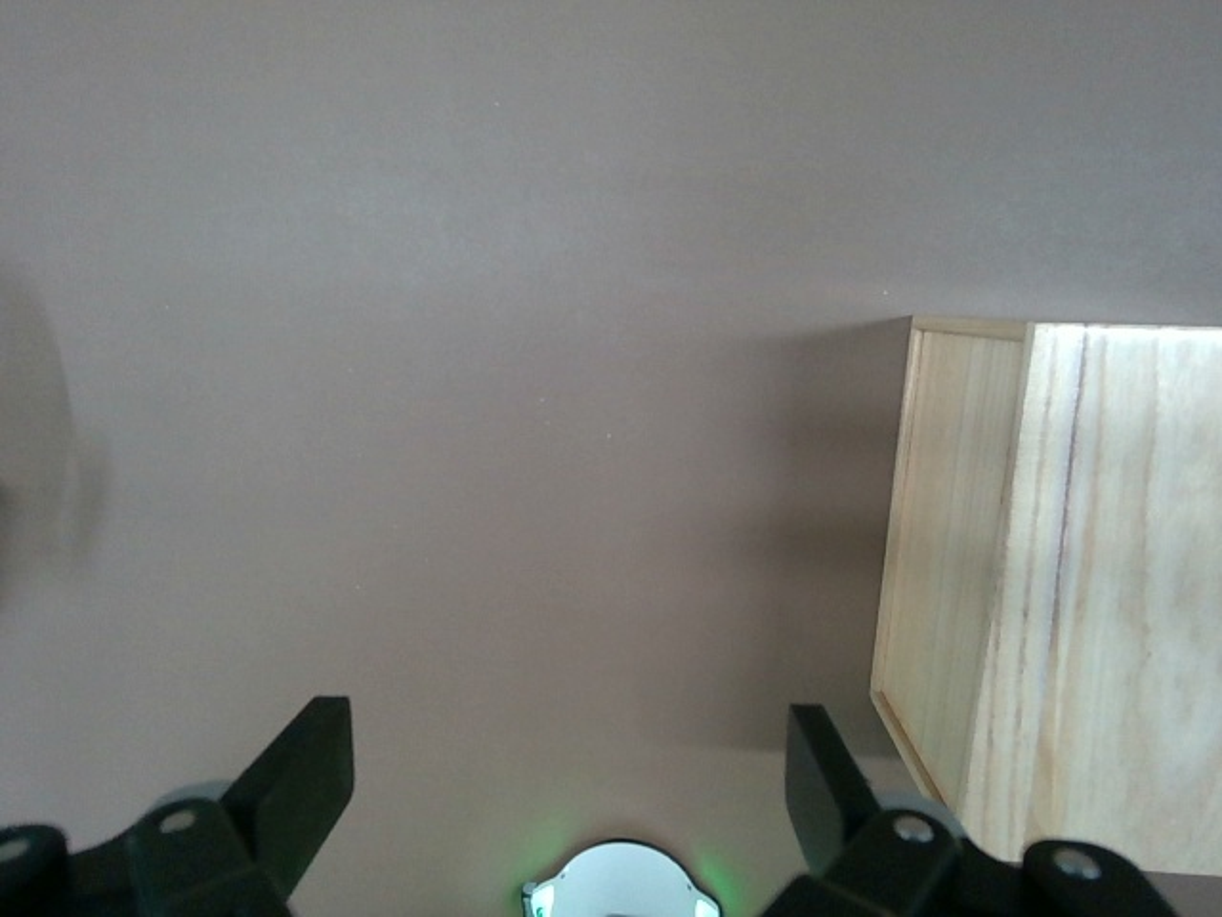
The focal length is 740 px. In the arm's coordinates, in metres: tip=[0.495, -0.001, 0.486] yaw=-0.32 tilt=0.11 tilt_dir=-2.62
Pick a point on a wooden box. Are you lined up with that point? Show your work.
Wooden box: pixel (1045, 686)
Going straight down, the gripper lands at: (646, 441)
Gap right in the image ≈ 0.248 m
Gap up in the image ≈ -0.125 m
Image right, in the arm's axes = (cos(yaw), sin(yaw)) = (cos(-0.32), sin(-0.32)) = (0.949, -0.315)
Image up, in the arm's axes = (-sin(yaw), cos(yaw)) = (0.315, 0.949)
Move = gap right × image right + gap up × image up = 0.248 × (0.949, -0.315) + (-0.125) × (0.315, 0.949) = (0.196, -0.197) m
New position = tip + move = (0.495, -0.001) + (0.196, -0.197) = (0.691, -0.198) m
Distance to move = √(0.196² + (-0.197)²) = 0.278 m
Lined up (within 0.02 m)? 0.278 ≥ 0.02, so no
